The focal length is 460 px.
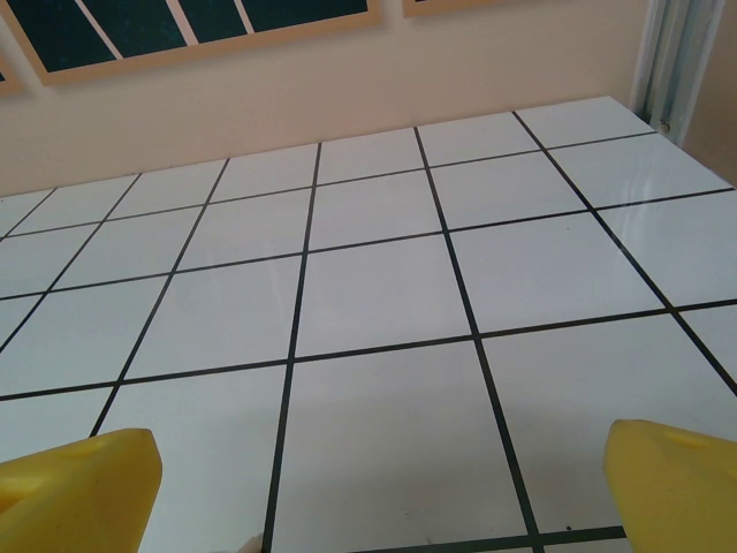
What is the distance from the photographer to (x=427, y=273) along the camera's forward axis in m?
0.285

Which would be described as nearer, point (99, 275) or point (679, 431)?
point (679, 431)

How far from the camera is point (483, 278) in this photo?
10.78 inches

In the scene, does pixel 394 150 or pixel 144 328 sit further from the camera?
pixel 394 150

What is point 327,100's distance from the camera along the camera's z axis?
17.83 inches

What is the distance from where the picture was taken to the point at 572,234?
0.959 ft

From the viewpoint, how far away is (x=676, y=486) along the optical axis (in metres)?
0.072

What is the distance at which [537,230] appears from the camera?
30.1 cm

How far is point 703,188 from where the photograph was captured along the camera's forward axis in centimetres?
30.8

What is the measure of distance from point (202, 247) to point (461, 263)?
20.0 centimetres

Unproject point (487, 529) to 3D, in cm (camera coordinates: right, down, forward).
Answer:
(4.4, 9.1, 16.6)

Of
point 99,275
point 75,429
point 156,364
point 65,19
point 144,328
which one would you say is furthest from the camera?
point 65,19

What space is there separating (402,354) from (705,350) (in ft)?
0.467

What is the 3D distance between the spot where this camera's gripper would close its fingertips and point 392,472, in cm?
10.7

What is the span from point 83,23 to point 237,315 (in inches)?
13.00

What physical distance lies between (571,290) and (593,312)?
19mm

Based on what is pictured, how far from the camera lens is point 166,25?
1.339ft

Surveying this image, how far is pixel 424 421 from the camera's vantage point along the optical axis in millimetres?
205

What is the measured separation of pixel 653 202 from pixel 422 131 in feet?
0.747

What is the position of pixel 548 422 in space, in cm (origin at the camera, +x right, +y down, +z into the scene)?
(7.8, 6.1, 19.5)

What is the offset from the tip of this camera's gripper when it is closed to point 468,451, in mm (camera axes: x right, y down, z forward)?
(40, 37, 98)

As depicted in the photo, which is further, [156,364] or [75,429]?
[156,364]

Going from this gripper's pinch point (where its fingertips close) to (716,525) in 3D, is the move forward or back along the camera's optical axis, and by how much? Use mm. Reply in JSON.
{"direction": "back", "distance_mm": 29}

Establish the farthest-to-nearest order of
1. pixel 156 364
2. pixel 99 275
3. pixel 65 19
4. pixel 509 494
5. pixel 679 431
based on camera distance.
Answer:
pixel 65 19 > pixel 99 275 > pixel 156 364 > pixel 509 494 > pixel 679 431

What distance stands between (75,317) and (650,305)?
356 millimetres

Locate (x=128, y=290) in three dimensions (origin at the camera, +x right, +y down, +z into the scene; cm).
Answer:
(-17.1, 0.7, 32.3)

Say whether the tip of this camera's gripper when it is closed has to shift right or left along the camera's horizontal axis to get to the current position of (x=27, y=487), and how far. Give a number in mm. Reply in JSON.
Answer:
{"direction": "left", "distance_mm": 54}
